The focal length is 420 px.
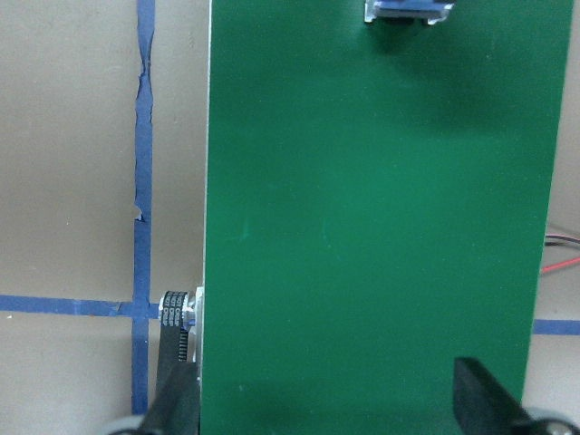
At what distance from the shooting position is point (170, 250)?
0.25 m

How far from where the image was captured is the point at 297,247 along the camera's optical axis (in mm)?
182

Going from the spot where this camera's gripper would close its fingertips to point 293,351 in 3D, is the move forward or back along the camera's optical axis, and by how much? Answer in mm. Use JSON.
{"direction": "forward", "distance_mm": 29}

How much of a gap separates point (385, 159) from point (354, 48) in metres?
0.05

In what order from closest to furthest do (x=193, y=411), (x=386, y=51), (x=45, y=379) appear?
1. (x=193, y=411)
2. (x=386, y=51)
3. (x=45, y=379)

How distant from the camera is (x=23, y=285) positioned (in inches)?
10.06

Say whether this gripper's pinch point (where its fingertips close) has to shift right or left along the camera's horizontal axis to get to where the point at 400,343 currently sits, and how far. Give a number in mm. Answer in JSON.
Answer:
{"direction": "right", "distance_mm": 37}

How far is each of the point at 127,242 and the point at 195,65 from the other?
0.365 ft

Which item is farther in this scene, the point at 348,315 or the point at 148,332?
the point at 148,332

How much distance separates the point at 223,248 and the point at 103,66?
5.48 inches

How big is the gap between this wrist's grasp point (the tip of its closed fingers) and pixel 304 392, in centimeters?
3.9

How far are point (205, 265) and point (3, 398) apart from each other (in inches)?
7.59

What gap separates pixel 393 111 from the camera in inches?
6.96

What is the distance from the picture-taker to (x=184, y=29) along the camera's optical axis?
0.780 feet

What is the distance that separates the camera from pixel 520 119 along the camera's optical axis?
0.18 m

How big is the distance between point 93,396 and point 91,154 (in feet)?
0.50

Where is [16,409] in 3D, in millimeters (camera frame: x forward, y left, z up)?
(266, 175, -122)

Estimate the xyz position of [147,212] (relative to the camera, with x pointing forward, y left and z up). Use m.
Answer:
(0.251, 0.086, 0.003)

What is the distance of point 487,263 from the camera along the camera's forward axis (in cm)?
18.6

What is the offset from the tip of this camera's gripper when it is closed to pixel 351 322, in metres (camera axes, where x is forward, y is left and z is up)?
(0.028, -0.015, 0.011)

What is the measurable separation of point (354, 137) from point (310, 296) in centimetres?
7.2

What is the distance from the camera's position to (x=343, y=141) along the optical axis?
0.18 meters

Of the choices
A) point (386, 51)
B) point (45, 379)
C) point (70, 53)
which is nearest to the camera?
point (386, 51)

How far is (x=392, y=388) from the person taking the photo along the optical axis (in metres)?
0.19

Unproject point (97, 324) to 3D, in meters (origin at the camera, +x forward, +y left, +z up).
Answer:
(0.259, 0.120, -0.066)

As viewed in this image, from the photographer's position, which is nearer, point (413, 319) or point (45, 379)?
point (413, 319)
